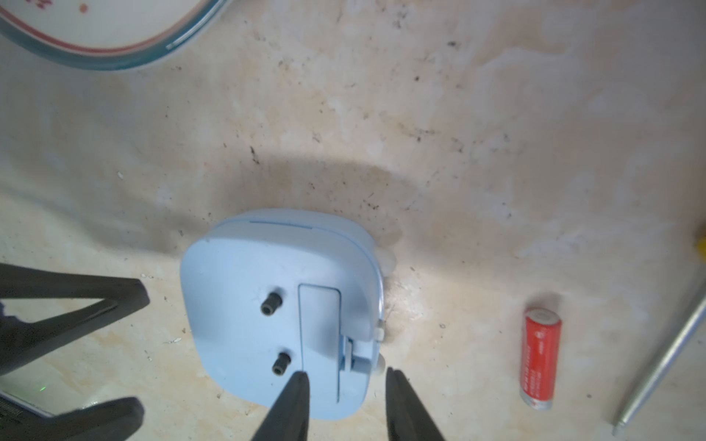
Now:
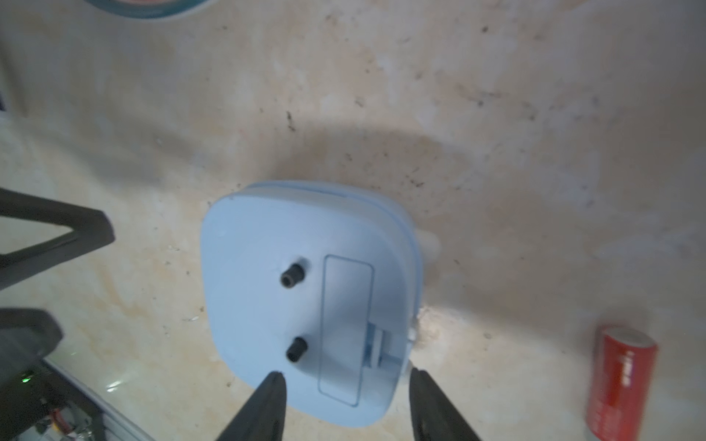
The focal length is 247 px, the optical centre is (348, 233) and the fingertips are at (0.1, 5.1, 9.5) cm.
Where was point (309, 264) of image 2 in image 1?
[284, 291]
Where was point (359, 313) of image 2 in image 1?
[332, 330]
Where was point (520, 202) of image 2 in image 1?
[457, 218]
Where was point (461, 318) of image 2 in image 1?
[420, 313]
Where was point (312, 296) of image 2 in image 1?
[290, 318]
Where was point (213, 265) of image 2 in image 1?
[194, 298]
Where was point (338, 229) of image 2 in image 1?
[307, 262]
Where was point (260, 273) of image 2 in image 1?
[241, 303]
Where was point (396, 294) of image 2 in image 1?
[361, 311]
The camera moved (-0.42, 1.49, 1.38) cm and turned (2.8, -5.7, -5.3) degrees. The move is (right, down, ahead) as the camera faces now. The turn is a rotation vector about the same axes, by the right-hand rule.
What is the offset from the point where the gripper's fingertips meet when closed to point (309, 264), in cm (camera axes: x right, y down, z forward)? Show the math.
Match in image 1: (284, 291)
Lens distortion: small
Without the rotation = (284, 291) rotated by (-2.8, 5.7, 5.3) degrees = (303, 297)
Disparity in y = 297 − 264 = 33 px
Pixels from centre = 297 − 233 = 64 px
Depth = (focal length × move down − pixels from centre × move ahead) ÷ disparity = (247 × 1.49 − 64 × 1.38) ÷ 33 = (368.03 − 88.32) ÷ 33 = 279.71 ÷ 33 = 8.5 cm
Right of the camera = (x − centre x) × depth ÷ focal length = (309 − 348) × 8.5 ÷ 247 = -1.3 cm
Down from the camera = (y − centre y) × depth ÷ focal length = (264 − 233) × 8.5 ÷ 247 = 1.1 cm
Offset = (right, down, depth) − fingertips = (-1.3, 1.1, 8.5) − (0.1, 5.1, 9.5) = (-1.4, -4.0, -1.0) cm
Between the fingers? no
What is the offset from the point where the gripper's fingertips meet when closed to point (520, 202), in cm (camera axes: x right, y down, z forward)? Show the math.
Match in image 1: (457, 218)
Lens distortion: small
Without the rotation = (457, 218) rotated by (-2.8, 5.7, 5.3) degrees = (488, 241)
Disparity in y = 241 − 202 = 39 px
Pixels from centre = 241 − 233 = 8 px
Depth = (focal length × move down − pixels from centre × move ahead) ÷ disparity = (247 × 1.49 − 8 × 1.38) ÷ 39 = (368.03 − 11.04) ÷ 39 = 356.99 ÷ 39 = 9.2 cm
Right of the camera = (x − centre x) × depth ÷ focal length = (520 − 348) × 9.2 ÷ 247 = 6.4 cm
Down from the camera = (y − centre y) × depth ÷ focal length = (202 − 233) × 9.2 ÷ 247 = -1.2 cm
Offset = (right, down, depth) − fingertips = (6.4, -1.2, 9.2) − (0.1, 5.1, 9.5) = (6.3, -6.3, -0.3) cm
Between the fingers? no
